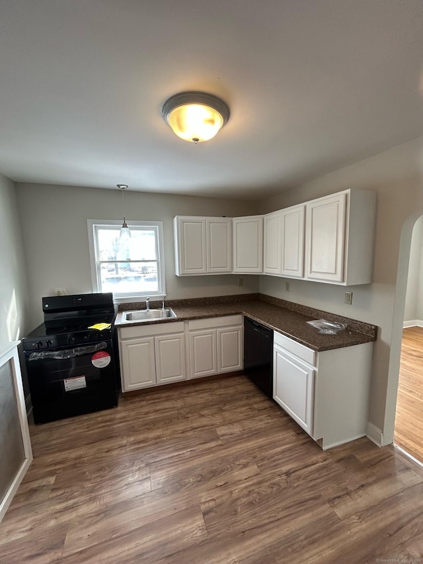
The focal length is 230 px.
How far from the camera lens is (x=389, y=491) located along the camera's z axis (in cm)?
158

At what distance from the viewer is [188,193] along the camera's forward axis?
3219 mm

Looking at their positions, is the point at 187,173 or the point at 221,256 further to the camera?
the point at 221,256

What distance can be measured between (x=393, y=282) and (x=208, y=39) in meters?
2.01

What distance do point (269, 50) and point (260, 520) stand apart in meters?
2.52

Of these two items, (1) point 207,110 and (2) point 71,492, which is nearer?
(1) point 207,110

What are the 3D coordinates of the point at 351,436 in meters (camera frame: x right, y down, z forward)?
(1.25, 1.38, 2.04)

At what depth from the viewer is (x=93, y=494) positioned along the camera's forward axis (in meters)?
1.61

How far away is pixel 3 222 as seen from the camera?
226 cm

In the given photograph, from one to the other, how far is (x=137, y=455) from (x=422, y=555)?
1.89 metres

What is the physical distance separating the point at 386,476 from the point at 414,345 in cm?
322

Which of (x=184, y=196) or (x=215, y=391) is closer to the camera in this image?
(x=215, y=391)

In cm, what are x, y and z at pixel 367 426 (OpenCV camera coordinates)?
(143, 132, 208)

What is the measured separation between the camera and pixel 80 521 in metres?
1.44

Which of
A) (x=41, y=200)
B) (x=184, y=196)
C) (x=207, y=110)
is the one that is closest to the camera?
(x=207, y=110)

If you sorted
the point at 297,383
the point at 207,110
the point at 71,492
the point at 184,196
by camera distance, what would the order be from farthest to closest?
1. the point at 184,196
2. the point at 297,383
3. the point at 71,492
4. the point at 207,110

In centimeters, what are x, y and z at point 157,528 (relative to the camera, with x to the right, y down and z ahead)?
(-33, 151, 140)

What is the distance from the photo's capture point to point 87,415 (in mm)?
2438

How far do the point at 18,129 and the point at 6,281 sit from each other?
1.39m

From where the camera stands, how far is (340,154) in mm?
1958

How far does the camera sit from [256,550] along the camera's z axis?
1286 mm

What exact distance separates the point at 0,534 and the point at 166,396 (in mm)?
1569

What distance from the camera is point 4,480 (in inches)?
60.9
